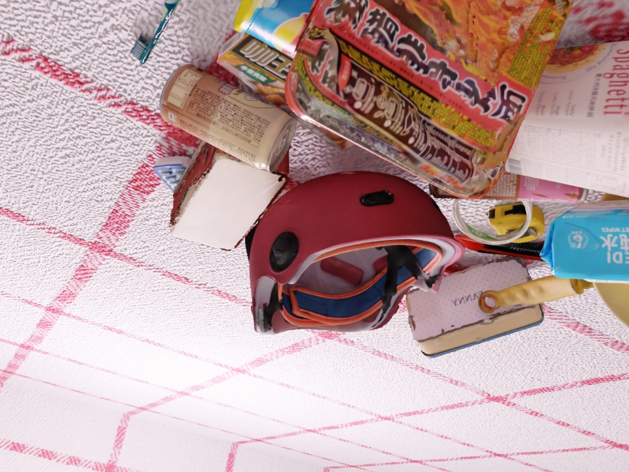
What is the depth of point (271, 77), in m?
0.532
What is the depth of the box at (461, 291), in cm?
79.0
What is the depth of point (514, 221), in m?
0.677
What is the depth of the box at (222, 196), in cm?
65.6
